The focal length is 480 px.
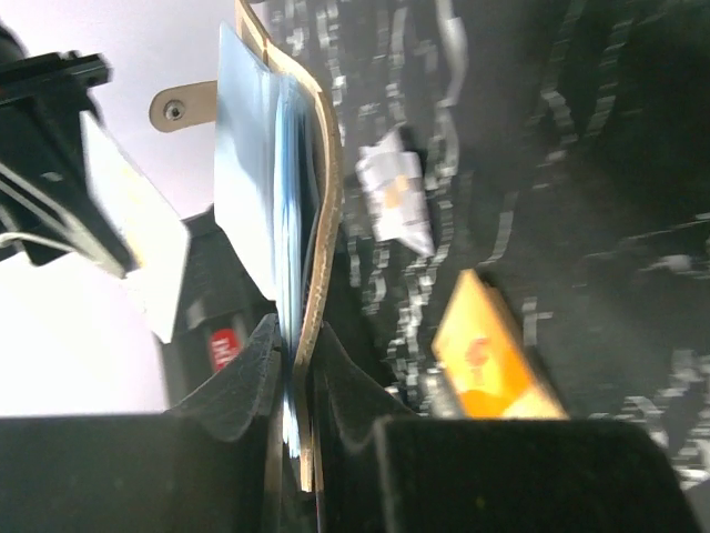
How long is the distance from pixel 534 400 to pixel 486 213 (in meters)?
0.074

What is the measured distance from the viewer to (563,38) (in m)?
0.128

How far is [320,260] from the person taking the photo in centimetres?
11.1

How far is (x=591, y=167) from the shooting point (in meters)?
0.132

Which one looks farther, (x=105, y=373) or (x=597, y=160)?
(x=105, y=373)

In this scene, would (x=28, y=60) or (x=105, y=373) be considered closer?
(x=28, y=60)

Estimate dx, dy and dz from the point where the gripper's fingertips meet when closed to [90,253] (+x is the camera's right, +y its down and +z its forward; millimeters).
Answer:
(-87, -24, 32)

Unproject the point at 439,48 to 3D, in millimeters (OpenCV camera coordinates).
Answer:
(32, -84, 189)

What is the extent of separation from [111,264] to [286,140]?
0.096 meters

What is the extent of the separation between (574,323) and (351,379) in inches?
3.75

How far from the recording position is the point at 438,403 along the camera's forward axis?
1.068 ft

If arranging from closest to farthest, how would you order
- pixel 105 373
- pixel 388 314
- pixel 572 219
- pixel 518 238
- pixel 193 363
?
pixel 572 219 < pixel 518 238 < pixel 388 314 < pixel 193 363 < pixel 105 373

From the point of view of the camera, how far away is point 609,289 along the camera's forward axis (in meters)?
0.139

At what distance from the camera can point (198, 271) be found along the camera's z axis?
0.483 m

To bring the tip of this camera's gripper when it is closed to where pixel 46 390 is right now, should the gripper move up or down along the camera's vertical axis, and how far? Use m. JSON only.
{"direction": "down", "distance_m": 0.175}

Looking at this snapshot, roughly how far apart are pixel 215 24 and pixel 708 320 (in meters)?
0.639

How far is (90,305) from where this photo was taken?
743mm

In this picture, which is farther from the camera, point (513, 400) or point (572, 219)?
point (513, 400)

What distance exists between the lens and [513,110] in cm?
15.7

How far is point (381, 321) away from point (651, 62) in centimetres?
33.0

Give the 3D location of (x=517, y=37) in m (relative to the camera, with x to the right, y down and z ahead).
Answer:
(0.047, -0.067, 0.145)

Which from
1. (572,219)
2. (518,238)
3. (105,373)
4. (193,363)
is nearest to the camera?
(572,219)

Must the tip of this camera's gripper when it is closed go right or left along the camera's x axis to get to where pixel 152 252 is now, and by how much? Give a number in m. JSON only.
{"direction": "left", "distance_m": 0.051}

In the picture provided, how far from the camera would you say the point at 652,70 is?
107 mm

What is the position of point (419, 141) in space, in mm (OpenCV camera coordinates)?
(30, -59, 232)

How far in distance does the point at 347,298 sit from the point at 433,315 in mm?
212

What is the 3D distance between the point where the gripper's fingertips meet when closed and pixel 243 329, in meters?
0.319
